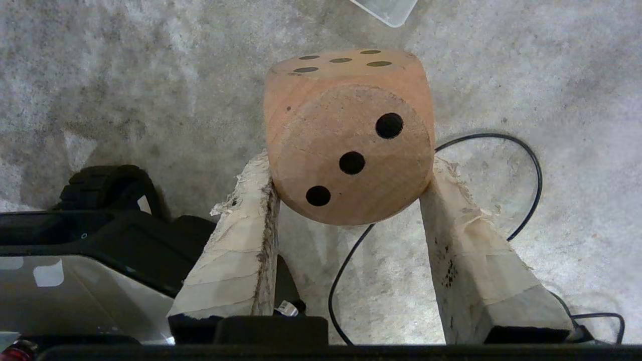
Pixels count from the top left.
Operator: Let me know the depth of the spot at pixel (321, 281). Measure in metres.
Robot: It's about 0.586 m away.
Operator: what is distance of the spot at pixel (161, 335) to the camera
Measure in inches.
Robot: I'd estimate 12.3 in.
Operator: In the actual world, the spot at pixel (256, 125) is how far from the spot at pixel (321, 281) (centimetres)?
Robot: Looks like 30.1 cm.
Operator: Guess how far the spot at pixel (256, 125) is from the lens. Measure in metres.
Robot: It's roughly 0.474 m from the lens.
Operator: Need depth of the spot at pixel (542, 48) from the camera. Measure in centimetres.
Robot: Estimated at 41.2 cm.
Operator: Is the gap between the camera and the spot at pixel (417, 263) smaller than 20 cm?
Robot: Nope.
